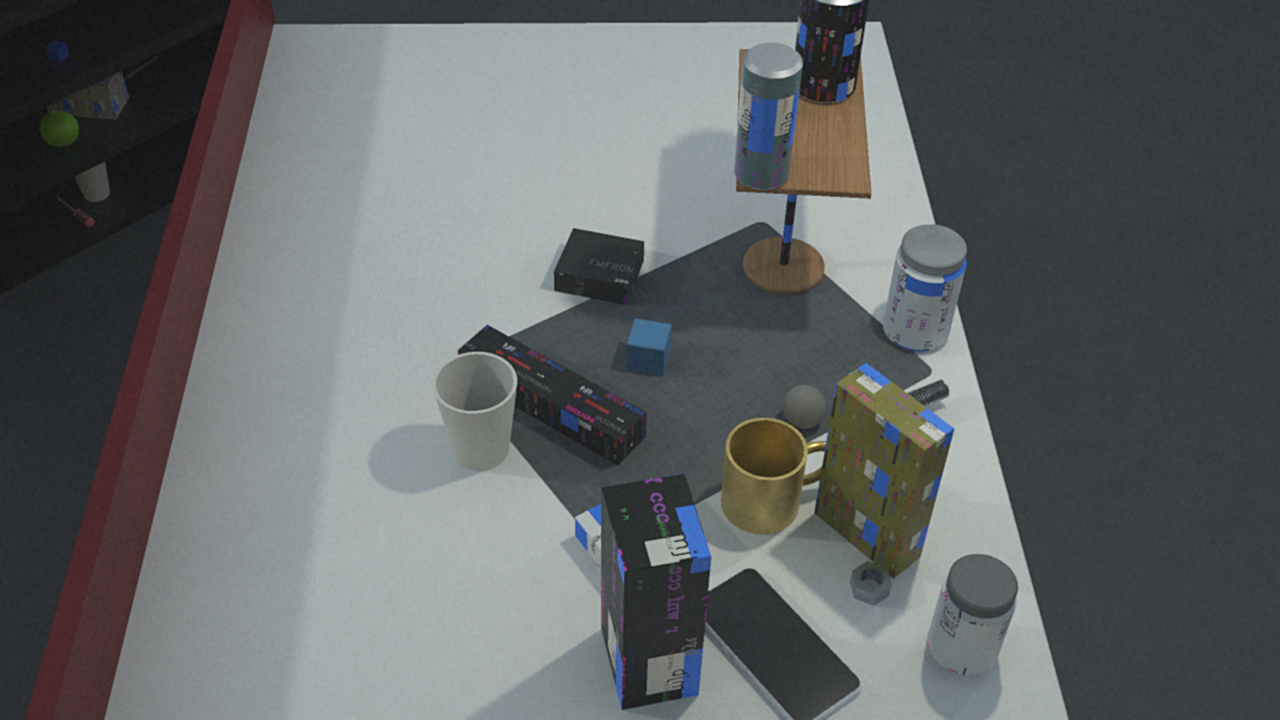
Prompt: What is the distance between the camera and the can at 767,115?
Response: Roughly 1.31 m.

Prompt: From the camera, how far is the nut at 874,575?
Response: Roughly 1.31 m.

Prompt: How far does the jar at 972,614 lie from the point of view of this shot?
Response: Roughly 1.18 m.

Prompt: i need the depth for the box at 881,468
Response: Roughly 1.25 m.

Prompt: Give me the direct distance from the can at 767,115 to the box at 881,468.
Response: Roughly 0.33 m.

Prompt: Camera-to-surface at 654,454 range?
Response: Roughly 1.41 m.

